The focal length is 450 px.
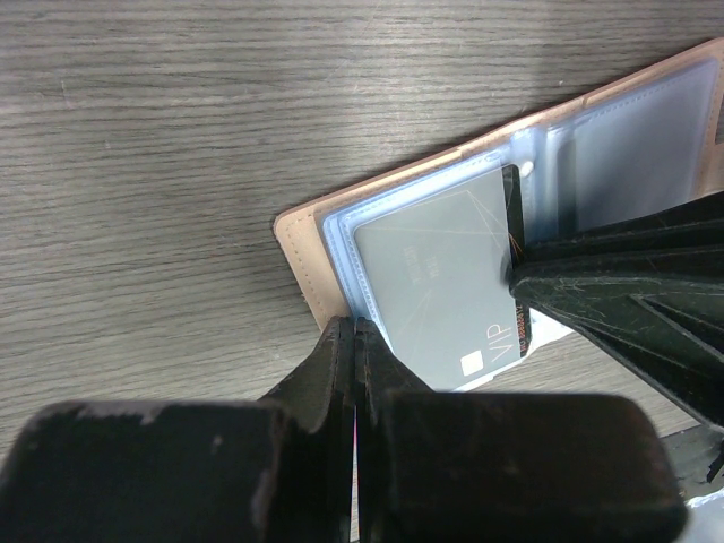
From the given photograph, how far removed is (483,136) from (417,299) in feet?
0.179

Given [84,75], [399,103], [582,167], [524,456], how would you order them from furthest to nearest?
[582,167] > [399,103] > [84,75] > [524,456]

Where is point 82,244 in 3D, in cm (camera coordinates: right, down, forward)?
(-7.2, -0.7, 11.3)

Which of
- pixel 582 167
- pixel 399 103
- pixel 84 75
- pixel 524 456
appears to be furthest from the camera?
pixel 582 167

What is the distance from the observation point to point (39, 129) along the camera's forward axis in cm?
9.7

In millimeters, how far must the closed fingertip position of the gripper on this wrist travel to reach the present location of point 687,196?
139

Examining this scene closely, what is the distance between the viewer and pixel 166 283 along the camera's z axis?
126 millimetres

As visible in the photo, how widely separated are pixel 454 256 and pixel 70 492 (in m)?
0.126

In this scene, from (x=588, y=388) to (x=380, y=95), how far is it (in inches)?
7.61

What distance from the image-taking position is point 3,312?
0.115m

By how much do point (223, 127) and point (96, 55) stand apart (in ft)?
0.096

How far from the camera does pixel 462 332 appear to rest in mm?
160

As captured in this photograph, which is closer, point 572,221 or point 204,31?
point 204,31

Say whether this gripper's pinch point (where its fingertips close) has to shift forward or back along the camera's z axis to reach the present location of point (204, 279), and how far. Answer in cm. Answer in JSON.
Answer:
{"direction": "back", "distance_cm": 2.1}

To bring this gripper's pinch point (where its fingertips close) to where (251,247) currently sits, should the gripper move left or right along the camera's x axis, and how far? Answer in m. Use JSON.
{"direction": "left", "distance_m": 0.029}

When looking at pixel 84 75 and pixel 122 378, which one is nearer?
pixel 84 75

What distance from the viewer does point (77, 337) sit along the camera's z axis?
0.125 metres

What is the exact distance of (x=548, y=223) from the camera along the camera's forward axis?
0.152 m

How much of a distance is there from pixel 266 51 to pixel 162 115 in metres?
0.029

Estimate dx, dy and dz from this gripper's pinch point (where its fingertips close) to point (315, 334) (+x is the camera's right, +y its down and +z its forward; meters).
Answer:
(-0.013, 0.002, 0.003)

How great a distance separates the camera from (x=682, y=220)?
128mm

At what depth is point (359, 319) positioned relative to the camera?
0.472ft

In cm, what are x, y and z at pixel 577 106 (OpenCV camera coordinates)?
(6.7, -5.2, 13.7)

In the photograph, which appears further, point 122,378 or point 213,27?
point 122,378

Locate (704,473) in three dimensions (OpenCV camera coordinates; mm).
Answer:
(269, 157, 347)

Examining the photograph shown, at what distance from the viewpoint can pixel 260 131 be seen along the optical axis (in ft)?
0.371

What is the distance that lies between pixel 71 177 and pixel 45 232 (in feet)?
0.053
